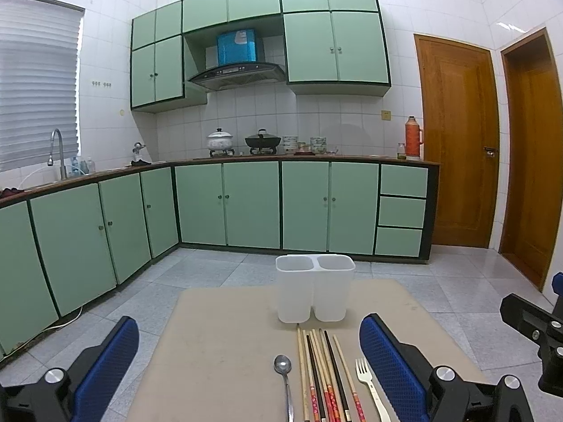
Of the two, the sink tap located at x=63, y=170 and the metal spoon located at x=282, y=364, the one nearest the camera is the metal spoon.
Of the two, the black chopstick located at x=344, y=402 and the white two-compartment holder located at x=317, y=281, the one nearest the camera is the black chopstick.
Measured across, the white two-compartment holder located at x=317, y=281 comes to 14 centimetres.
